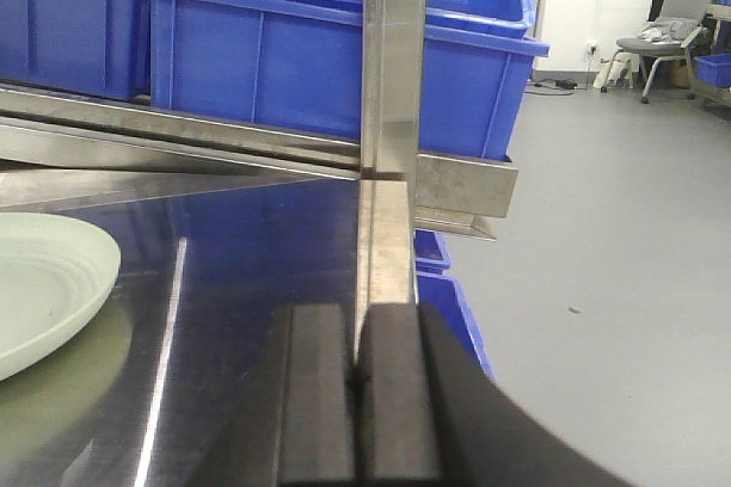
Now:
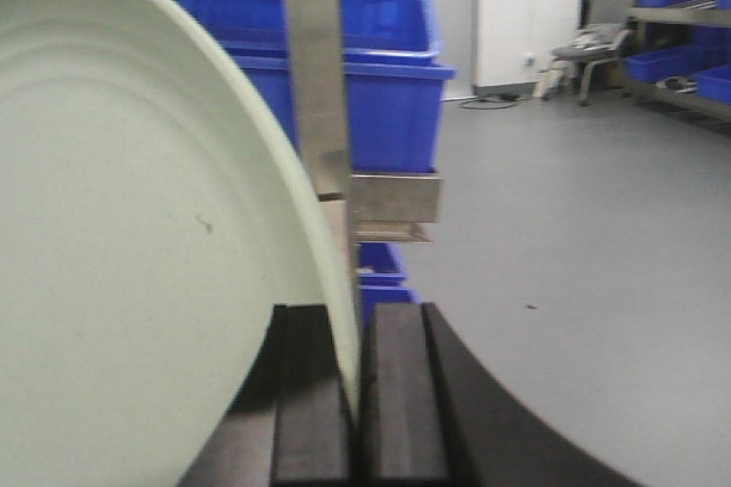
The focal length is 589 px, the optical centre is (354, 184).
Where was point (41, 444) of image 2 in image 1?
out of view
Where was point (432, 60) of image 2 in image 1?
[523, 32]
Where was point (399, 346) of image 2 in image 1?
on the gripper
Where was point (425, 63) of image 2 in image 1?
[515, 35]
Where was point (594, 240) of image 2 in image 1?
[646, 247]
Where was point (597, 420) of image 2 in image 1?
[637, 443]
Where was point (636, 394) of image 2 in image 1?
[680, 420]
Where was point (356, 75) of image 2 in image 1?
[434, 41]
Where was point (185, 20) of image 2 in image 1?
moved
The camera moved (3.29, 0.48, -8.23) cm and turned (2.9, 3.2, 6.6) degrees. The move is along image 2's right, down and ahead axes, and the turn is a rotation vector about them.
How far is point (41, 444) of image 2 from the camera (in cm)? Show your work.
In image 1: out of view, so can't triangulate
Depth ~ 16.8 cm
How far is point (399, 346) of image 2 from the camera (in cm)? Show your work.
In image 1: it moves with the camera, so can't triangulate
Depth ~ 9.6 cm
